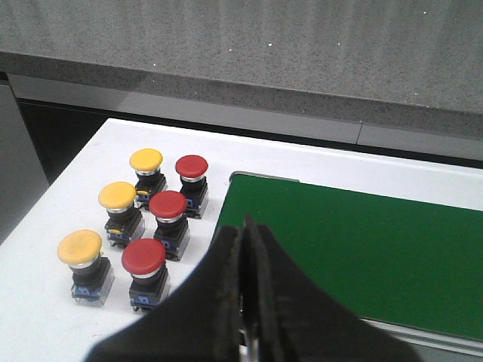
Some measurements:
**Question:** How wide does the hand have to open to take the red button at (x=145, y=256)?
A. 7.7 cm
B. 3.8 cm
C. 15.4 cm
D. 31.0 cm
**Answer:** B.

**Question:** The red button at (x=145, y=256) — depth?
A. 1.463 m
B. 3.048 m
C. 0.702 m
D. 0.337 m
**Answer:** D.

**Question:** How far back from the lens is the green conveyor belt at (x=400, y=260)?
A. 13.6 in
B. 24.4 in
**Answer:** A.

